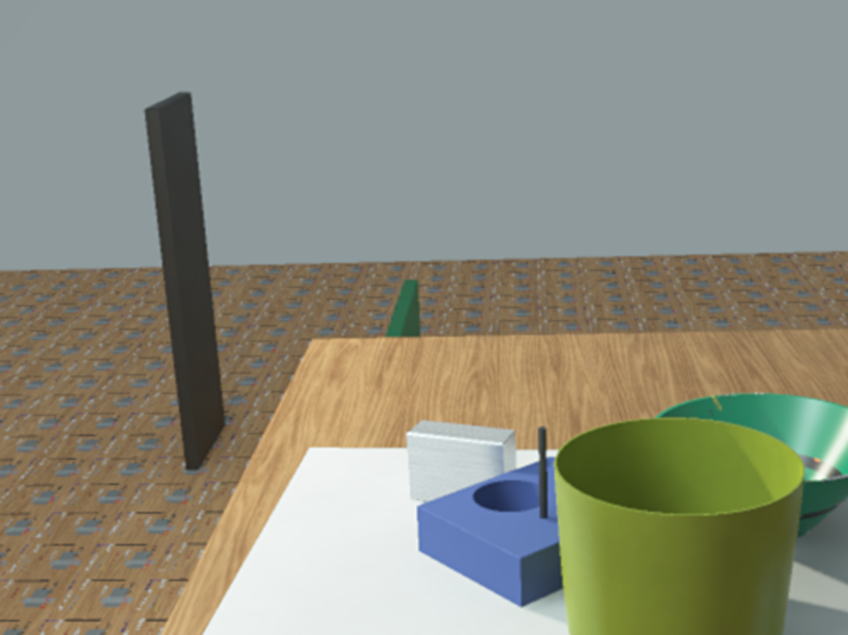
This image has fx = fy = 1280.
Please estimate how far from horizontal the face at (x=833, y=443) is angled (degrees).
approx. 54°

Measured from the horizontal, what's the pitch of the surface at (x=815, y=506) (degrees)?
approx. 53°

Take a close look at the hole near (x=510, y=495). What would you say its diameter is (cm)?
approx. 4.8 centimeters

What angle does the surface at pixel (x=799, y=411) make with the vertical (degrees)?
approx. 34°

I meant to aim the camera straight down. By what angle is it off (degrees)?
approx. 73°

